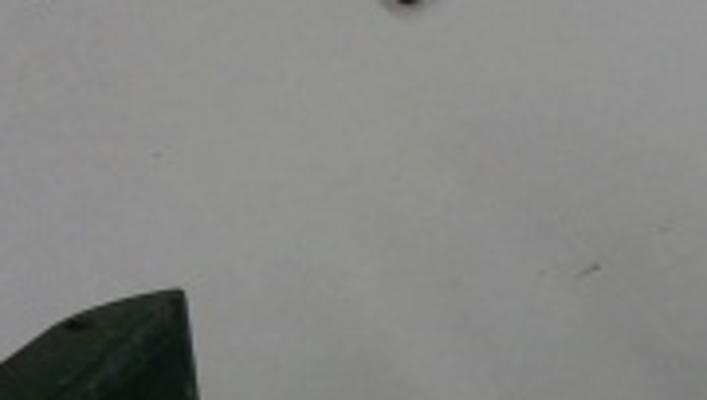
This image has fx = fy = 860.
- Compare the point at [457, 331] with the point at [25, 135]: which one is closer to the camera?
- the point at [457, 331]
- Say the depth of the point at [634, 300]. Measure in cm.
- 17.0 centimeters
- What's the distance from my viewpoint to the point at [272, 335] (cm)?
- 18.2 centimeters
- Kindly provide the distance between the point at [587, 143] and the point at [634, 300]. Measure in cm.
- 4.2 centimeters
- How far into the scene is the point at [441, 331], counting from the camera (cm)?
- 17.5 centimeters
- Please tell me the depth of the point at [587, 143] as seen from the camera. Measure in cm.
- 19.4 centimeters
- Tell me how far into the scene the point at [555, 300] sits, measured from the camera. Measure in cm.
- 17.3 centimeters
